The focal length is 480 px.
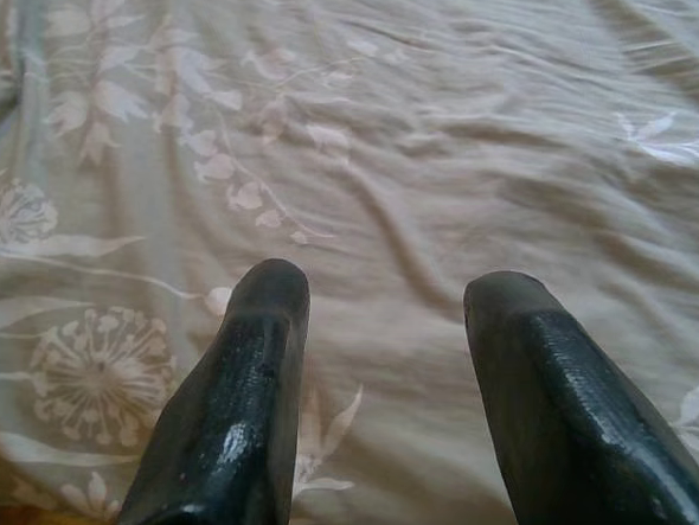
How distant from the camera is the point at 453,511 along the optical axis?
265 millimetres

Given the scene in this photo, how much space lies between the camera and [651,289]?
1.035 ft

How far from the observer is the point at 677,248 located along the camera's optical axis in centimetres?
32.6

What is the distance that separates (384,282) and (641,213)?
191 millimetres

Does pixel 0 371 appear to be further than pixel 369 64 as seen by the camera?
No

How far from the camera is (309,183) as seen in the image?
0.325 meters

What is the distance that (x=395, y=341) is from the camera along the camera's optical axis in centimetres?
28.6

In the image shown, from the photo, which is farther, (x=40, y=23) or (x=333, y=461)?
(x=40, y=23)

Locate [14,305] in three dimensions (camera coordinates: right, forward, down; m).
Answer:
(-0.191, 0.273, 0.024)

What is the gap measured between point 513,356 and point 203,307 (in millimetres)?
238

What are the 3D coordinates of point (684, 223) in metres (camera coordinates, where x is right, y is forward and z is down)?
(0.234, 0.332, -0.027)

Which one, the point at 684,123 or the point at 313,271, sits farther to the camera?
the point at 684,123

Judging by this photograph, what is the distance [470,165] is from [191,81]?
21.0 centimetres

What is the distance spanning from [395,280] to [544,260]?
102 millimetres

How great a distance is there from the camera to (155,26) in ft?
1.194

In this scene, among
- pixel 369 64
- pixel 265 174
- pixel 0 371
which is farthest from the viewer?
pixel 369 64

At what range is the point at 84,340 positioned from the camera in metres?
0.272

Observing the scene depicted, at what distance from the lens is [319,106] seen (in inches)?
13.85

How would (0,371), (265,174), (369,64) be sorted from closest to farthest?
(0,371) < (265,174) < (369,64)

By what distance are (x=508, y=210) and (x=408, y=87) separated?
124 millimetres

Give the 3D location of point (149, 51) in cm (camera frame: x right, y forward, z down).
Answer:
(-14.7, 35.4, -15.6)

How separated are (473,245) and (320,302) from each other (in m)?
0.108

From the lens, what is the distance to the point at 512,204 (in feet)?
1.083
